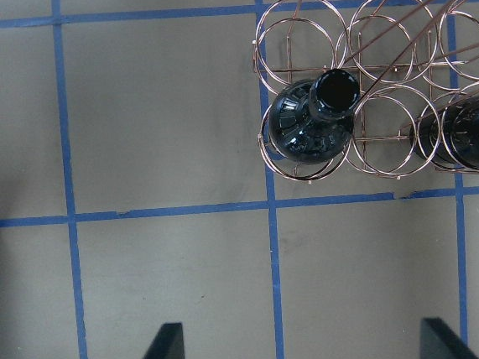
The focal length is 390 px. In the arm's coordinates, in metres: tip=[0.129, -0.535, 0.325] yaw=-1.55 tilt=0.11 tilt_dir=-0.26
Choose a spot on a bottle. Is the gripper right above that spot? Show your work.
Bottle: at (323, 136)
Spot straight below the gripper: (273, 236)
Gap right in the image ≈ 0.035 m
Gap up in the image ≈ 0.099 m
Image right, in the arm's axes = (cos(yaw), sin(yaw)) = (cos(-1.55), sin(-1.55)) = (0.021, -1.000)
Image up, in the arm's axes = (-sin(yaw), cos(yaw)) = (1.000, 0.021)
Move = gap right × image right + gap up × image up = 0.035 × (0.021, -1.000) + 0.099 × (1.000, 0.021) = (0.100, -0.033) m
New position = tip + move = (0.129, -0.535) + (0.100, -0.033) = (0.229, -0.568) m
Length of the move = √(0.100² + (-0.033)²) = 0.105 m
Lined up (within 0.02 m)? 0.105 ≥ 0.02, so no
